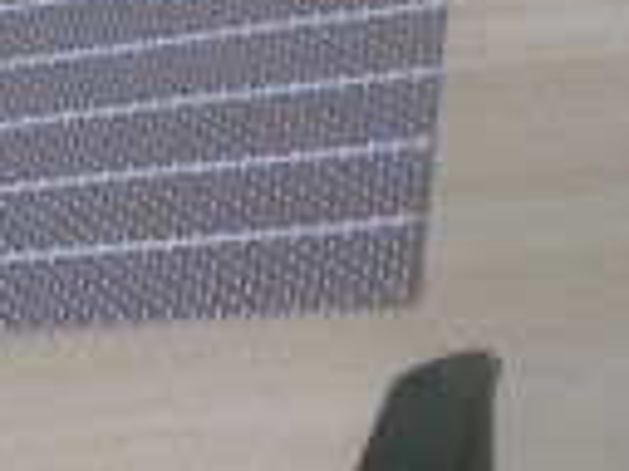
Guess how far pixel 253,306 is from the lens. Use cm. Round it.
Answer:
I'd say 15 cm.
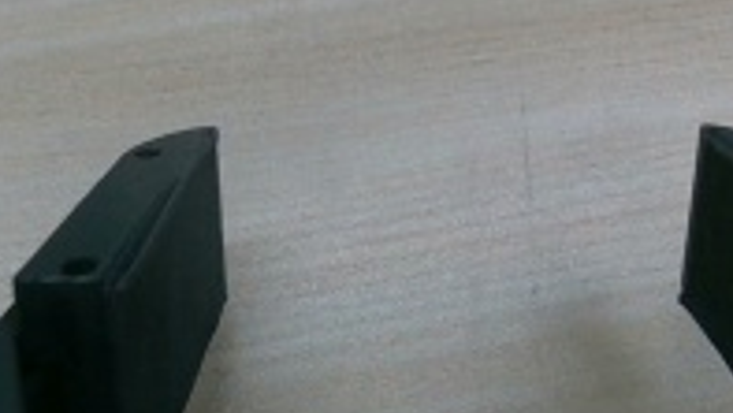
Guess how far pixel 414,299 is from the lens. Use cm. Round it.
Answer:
I'd say 12 cm.
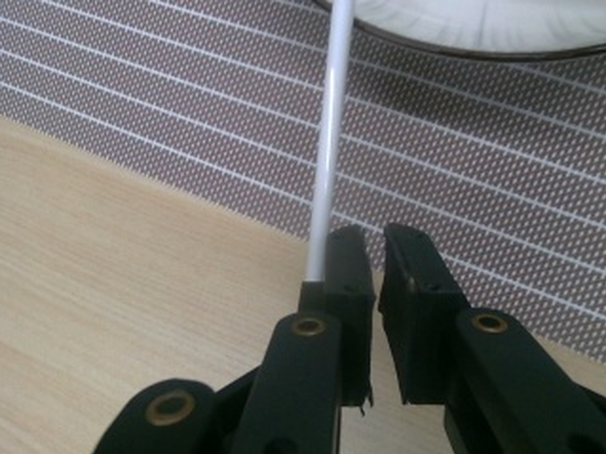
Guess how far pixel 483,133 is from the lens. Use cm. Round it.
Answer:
I'd say 13 cm.
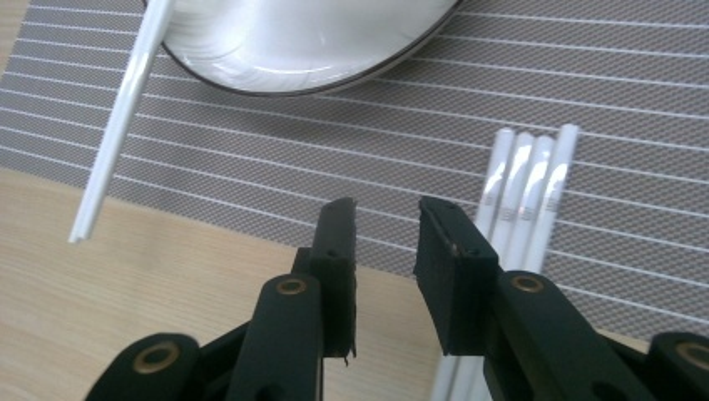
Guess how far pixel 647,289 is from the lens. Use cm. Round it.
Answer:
I'd say 14 cm.
